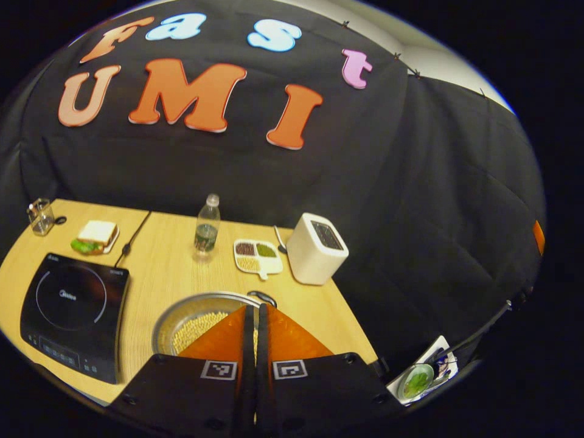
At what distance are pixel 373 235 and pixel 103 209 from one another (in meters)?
1.117

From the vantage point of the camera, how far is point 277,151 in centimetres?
63.2

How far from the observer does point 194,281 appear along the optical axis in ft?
1.086

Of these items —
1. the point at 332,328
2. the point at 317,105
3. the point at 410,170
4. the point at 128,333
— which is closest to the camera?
the point at 128,333

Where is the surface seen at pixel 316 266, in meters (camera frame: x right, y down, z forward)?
(0.058, 0.122, 0.425)

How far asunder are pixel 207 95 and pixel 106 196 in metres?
0.574

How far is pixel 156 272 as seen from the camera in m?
0.301

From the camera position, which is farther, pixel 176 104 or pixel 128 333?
pixel 176 104

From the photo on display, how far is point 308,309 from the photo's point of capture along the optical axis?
385 mm

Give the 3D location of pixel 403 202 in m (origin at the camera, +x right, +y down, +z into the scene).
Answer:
(0.557, -0.091, 0.834)

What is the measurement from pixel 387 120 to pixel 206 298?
2.729 feet

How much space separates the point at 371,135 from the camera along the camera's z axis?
2.082 ft

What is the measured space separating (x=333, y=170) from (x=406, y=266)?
569 millimetres

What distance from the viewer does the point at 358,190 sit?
856mm

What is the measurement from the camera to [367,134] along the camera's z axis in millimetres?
627

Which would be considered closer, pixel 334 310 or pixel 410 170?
pixel 334 310

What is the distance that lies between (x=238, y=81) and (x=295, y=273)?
0.623 meters

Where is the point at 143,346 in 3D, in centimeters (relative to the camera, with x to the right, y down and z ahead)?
(-20.9, 22.6, 16.1)

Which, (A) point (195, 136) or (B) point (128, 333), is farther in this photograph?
(A) point (195, 136)

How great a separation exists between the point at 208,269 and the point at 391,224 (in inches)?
32.68

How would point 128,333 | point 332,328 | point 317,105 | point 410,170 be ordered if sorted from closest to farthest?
point 128,333
point 332,328
point 317,105
point 410,170

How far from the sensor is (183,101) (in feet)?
1.301

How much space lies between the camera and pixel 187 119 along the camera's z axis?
0.433 meters
